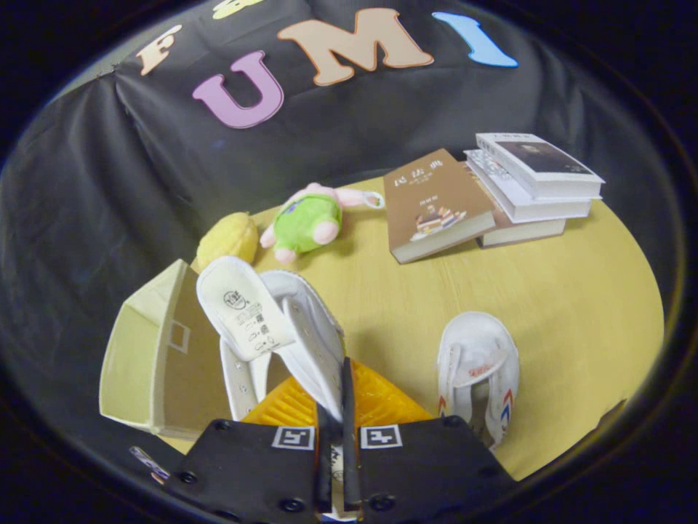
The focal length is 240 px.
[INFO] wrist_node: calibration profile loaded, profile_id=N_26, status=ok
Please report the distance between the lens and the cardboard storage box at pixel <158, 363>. roughly 15.8 cm
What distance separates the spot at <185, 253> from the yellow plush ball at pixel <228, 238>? roughly 56.9 cm
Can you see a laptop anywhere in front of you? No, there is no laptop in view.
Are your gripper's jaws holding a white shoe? Yes, a white shoe is held between my gripper's jaws.
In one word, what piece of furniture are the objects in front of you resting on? Table
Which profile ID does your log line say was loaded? The log line says the loaded profile ID was N_26.
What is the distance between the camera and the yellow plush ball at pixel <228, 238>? roughly 46.8 cm
